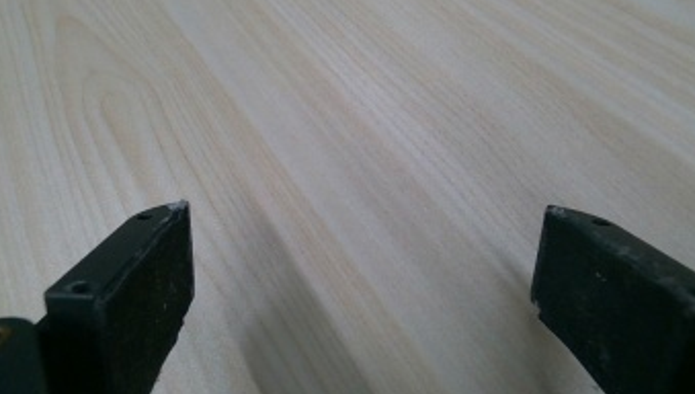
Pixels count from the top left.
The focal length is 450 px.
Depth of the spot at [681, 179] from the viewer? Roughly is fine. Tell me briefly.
The spot at [681, 179] is at a depth of 12 cm.
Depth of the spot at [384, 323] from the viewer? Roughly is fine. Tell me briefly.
The spot at [384, 323] is at a depth of 11 cm.
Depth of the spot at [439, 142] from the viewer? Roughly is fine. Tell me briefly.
The spot at [439, 142] is at a depth of 13 cm.
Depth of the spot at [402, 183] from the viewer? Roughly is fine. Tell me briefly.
The spot at [402, 183] is at a depth of 13 cm.
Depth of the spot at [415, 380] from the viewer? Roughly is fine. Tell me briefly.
The spot at [415, 380] is at a depth of 11 cm.
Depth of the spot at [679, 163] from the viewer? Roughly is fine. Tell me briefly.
The spot at [679, 163] is at a depth of 12 cm.
